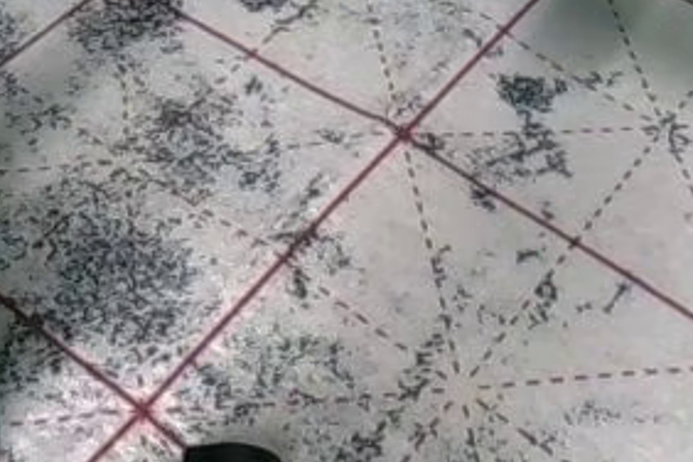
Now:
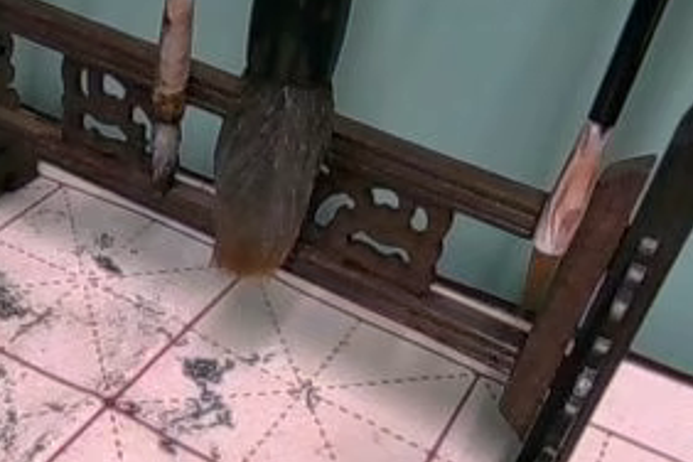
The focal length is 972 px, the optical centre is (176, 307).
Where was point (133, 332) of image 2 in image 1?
[430, 36]
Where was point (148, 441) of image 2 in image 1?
[456, 189]
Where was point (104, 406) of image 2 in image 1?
[396, 138]
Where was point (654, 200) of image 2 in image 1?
out of view
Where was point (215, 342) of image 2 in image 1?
[540, 54]
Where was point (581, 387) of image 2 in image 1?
out of view
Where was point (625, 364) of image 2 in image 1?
out of view
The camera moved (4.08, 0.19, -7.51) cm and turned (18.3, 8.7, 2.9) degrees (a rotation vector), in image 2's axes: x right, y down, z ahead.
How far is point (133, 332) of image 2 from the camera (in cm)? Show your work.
Same point in image 1: (430, 36)
Lens distortion: small
Corrected for the turn = (430, 36) rotated by (-18.3, -8.7, -2.9) degrees = (264, 348)
Parallax in x = 264 - 133 = 131 px
Pixels from centre = 264 - 176 = 88 px
Depth = (focal length * move right - pixels from centre * move ahead) / parallax = (972 * 4.08 - 88 * (-7.51)) / 131 = (3965.76 - (-660.88)) / 131 = 4626.64 / 131 = 35.3 cm
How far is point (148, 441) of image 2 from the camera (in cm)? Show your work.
Same point in image 1: (456, 189)
Lens distortion: small
Corrected for the turn = (456, 189) rotated by (-18.3, -8.7, -2.9) degrees = (304, 492)
Parallax in x = 304 - 148 = 156 px
Pixels from centre = 304 - 176 = 128 px
Depth = (focal length * move right - pixels from centre * move ahead) / parallax = (972 * 4.08 - 128 * (-7.51)) / 156 = (3965.76 - (-961.28)) / 156 = 4927.04 / 156 = 31.6 cm
